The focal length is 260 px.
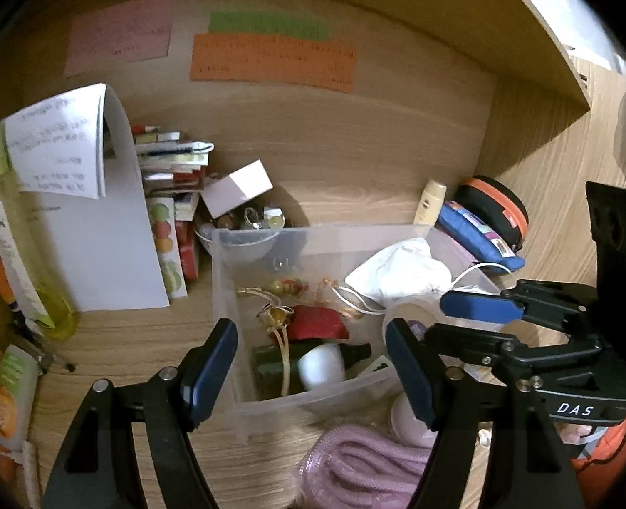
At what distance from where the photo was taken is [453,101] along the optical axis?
336mm

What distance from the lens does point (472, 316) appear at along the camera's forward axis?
0.14 m

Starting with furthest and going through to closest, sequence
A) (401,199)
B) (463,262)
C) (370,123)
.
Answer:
1. (401,199)
2. (370,123)
3. (463,262)

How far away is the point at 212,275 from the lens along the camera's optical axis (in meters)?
0.17

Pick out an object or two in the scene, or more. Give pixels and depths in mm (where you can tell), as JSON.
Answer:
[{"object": "tabletop", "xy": [125, 341], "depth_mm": 184}, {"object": "clear bin", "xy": [228, 278]}]

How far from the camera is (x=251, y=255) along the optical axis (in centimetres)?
24.5

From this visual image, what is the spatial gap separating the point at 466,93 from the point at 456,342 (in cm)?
44.8

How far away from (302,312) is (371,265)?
0.10 m

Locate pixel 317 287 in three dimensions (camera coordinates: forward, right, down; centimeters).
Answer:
(27.4, 0.4, 3.6)

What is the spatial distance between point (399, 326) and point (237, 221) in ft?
0.68

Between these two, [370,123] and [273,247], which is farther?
[370,123]

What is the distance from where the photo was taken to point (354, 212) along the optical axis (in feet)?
1.34

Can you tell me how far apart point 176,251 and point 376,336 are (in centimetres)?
21.2

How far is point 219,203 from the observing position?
0.25 meters

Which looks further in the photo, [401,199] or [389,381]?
[401,199]

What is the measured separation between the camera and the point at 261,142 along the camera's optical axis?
29.7cm

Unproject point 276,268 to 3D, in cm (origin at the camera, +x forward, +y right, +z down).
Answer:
(26.6, -3.8, 1.4)

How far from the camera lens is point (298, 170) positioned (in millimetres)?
336
